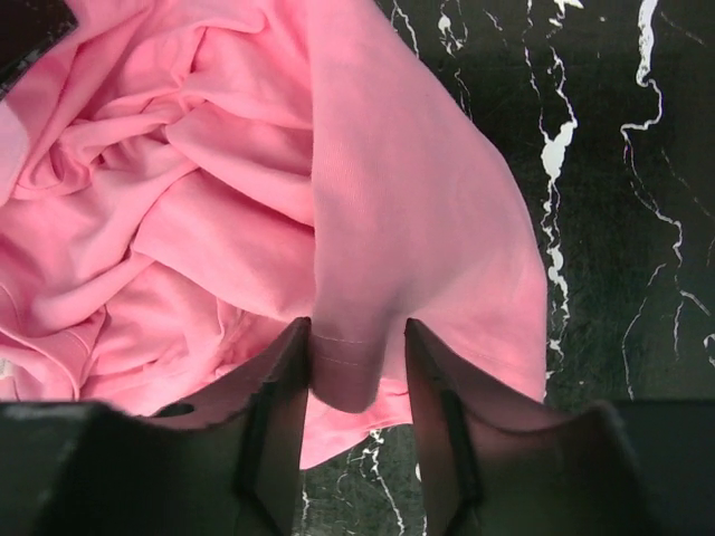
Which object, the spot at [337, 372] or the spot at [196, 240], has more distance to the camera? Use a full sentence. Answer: For the spot at [337, 372] versus the spot at [196, 240], the deeper object is the spot at [196, 240].
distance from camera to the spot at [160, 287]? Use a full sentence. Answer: Measured from the camera, the spot at [160, 287] is 10.0 inches away.
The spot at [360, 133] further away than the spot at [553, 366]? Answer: No.
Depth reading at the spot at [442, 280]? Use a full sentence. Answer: The z-distance from the camera to the spot at [442, 280] is 7.0 inches.
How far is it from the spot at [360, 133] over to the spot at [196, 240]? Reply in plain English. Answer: Straight-line distance, the spot at [360, 133] to the spot at [196, 240]: 4.3 inches.
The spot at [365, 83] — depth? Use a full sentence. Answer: The distance between the lens and the spot at [365, 83] is 6.4 inches.
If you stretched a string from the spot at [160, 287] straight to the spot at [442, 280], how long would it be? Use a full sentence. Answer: The spot at [160, 287] and the spot at [442, 280] are 6.7 inches apart.
